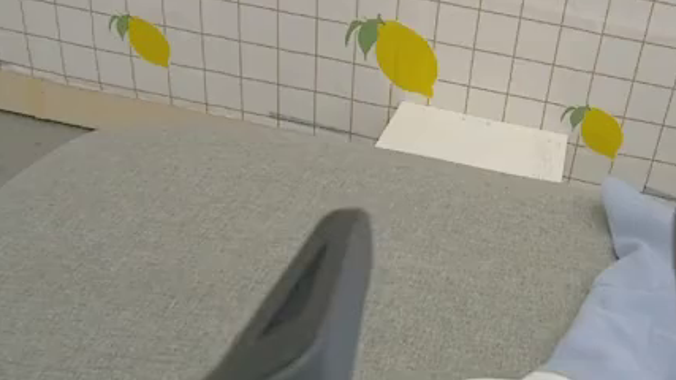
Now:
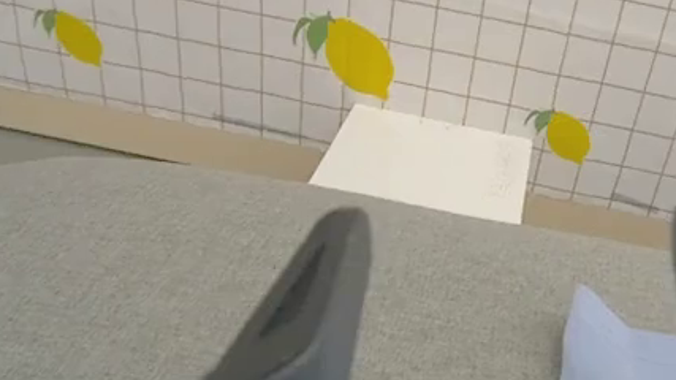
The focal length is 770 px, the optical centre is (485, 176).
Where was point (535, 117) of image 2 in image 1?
[571, 114]
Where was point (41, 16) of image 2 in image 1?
[116, 21]
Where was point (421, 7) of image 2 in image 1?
[465, 9]
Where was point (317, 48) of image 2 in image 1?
[368, 49]
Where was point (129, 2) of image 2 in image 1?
[195, 7]
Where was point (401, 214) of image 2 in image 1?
[456, 167]
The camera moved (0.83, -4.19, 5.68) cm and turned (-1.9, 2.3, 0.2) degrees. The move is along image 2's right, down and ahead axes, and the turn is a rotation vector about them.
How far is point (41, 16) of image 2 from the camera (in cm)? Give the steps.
In image 1: (116, 21)
Lens distortion: small
Without the rotation = (116, 21) rotated by (1.9, -2.3, -0.2) degrees = (74, -8)
Disparity in x = 74 - 41 = 33 px
Pixels from centre = 74 - 485 = -411 px
Depth = (focal length × move right - pixels from centre × move ahead) / disparity = (770 × 0.83 - (-411) × 5.68) / 33 = (639.1 - (-2334.48)) / 33 = 2973.58 / 33 = 90.1 cm
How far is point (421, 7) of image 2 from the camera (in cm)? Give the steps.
In image 1: (465, 9)
Lens distortion: small
Without the rotation = (465, 9) rotated by (1.9, -2.3, -0.2) degrees = (433, -18)
Disparity in y = -18 - 7 = -25 px
Pixels from centre = -18 - 176 = -194 px
Depth = (focal length × move down - pixels from centre × move ahead) / disparity = (770 × (-4.19) - (-194) × 5.68) / (-25) = (-3226.3 - (-1101.92)) / (-25) = -2124.38 / (-25) = 85.0 cm
